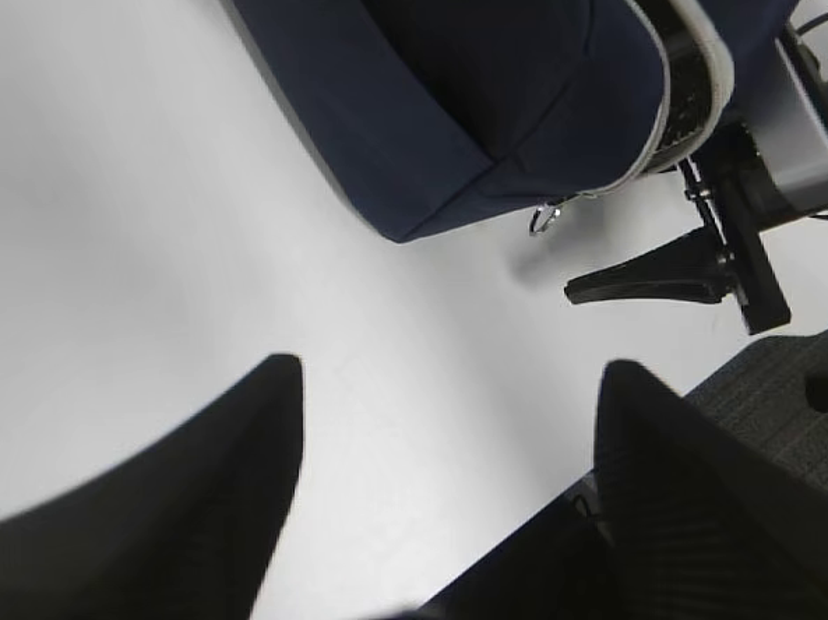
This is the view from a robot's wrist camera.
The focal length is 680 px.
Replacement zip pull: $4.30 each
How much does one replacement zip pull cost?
$4.30
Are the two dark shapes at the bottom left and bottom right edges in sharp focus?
No, they're blurry
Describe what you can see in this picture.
A dark navy fabric item, which looks like a bag or pouch, lies on a white surface near some black equipment on the right, with two blurry dark gripper fingers in the foreground.
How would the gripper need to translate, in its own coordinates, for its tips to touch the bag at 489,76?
Should be 10mm to the right, 52mm up and 132mm forward.
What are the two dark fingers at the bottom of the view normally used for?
They are used for gripping and picking up objects.
